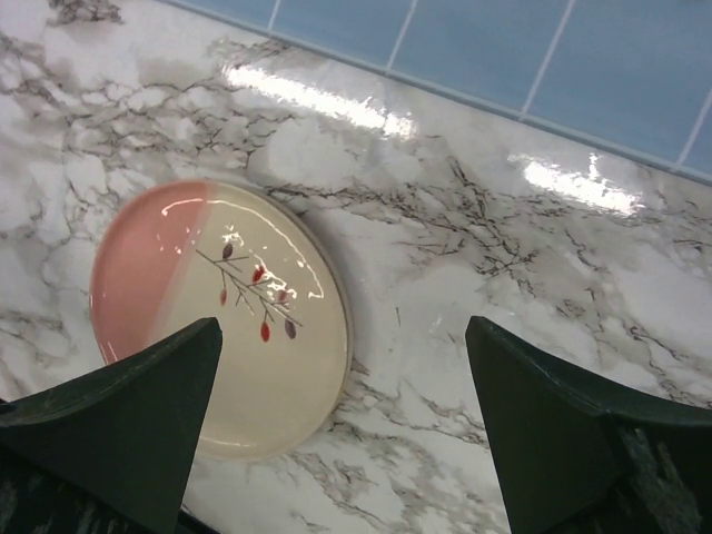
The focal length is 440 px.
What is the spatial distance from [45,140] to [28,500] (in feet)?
1.26

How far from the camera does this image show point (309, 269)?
0.29 metres

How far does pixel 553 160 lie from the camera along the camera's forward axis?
0.25 meters

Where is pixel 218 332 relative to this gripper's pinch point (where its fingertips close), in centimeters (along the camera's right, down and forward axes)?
(-4.2, 0.2, 0.2)

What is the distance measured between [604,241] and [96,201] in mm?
371

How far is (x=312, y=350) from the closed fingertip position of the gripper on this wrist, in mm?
155

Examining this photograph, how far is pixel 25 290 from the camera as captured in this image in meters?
0.40

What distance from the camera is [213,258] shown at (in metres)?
0.31

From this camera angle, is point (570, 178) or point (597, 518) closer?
point (597, 518)

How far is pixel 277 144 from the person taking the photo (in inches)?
11.65

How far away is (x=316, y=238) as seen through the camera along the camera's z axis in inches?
11.41

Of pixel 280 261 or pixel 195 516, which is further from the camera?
pixel 195 516

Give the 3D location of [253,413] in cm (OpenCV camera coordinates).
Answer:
(-7.8, 10.6, 32.2)

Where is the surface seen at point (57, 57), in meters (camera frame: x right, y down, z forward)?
(-0.235, -0.165, 0.336)

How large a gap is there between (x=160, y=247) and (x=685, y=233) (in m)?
0.33

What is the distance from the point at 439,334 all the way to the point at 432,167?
0.11 metres

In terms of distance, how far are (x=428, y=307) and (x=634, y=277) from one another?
120 mm

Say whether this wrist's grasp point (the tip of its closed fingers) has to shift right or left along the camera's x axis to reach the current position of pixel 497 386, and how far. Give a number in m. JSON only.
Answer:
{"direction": "right", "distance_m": 0.043}

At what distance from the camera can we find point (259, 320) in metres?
0.30

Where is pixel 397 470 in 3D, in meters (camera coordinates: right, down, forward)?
(0.028, 0.146, 0.317)

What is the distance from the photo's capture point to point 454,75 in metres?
0.25

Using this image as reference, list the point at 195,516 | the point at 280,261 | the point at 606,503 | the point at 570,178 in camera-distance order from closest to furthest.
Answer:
the point at 606,503
the point at 570,178
the point at 280,261
the point at 195,516

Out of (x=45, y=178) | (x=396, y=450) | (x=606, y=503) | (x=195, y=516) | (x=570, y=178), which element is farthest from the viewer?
(x=195, y=516)

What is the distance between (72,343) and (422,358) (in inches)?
12.48

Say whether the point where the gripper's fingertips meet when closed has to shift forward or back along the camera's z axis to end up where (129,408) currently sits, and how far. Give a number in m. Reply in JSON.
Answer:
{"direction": "back", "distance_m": 0.057}

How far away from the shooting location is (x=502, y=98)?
245 mm

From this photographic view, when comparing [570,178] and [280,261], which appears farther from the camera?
[280,261]
